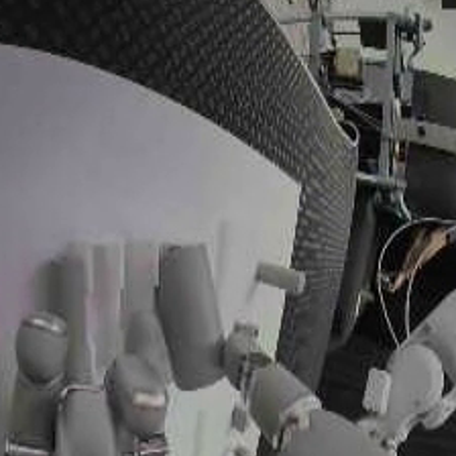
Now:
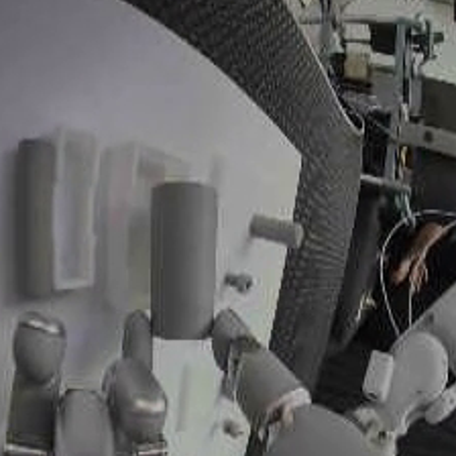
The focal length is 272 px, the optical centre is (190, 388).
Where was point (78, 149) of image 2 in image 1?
[105, 260]
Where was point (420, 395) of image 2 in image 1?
[418, 405]
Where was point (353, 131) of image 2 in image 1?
[348, 144]
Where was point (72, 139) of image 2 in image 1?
[97, 251]
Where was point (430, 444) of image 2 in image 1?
[433, 433]
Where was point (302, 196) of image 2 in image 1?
[302, 222]
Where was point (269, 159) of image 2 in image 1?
[269, 203]
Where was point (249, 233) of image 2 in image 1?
[254, 280]
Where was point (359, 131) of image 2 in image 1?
[354, 141]
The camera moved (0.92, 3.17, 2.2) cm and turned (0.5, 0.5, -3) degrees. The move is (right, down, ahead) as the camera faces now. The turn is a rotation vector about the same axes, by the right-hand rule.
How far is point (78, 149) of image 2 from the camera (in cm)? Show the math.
In image 1: (105, 260)
Lens distortion: too large to triangulate
Depth by eye ≈ 9.2 cm
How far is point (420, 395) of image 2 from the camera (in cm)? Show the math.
In image 1: (418, 405)
Lens distortion: too large to triangulate
Depth by eye ≈ 29.6 cm
